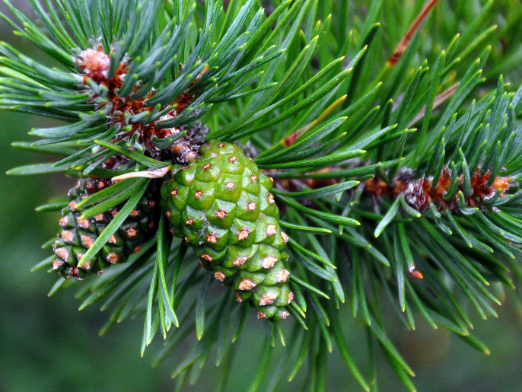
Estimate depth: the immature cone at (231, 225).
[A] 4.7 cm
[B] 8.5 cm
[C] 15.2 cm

C

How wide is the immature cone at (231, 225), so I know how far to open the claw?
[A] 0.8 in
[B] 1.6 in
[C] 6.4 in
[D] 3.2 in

A

